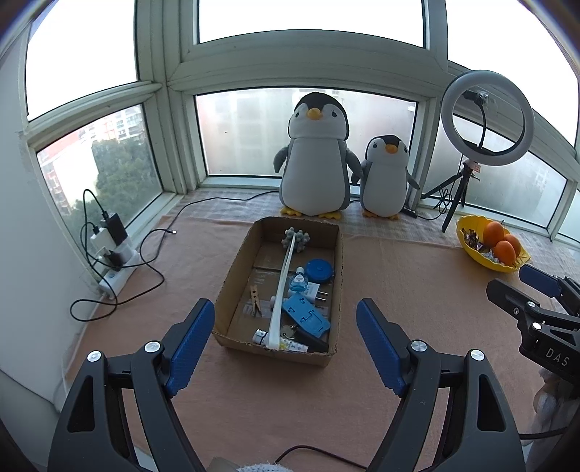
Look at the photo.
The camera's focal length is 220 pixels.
Q1. Judging by depth only, is the small blue-liquid bottle at (298, 280) nearer to the viewer than pixel (300, 432)? True or false?
A1. False

Q2. Compare the depth of the round blue tape measure at (318, 271) and the large plush penguin at (314, 160); which is closer to the camera?
A2. The round blue tape measure

Q3. The shallow cardboard box at (232, 276) is how far from the camera?
A3. Roughly 35.2cm

Q4. Taking 90cm as the threshold, is the white power strip at (116, 269) beyond it from the camera? True or false?
A4. False

Q5. Do you think the peach cloth at (399, 291) or the small plush penguin at (386, 178) is closer to the camera?
A5. The peach cloth

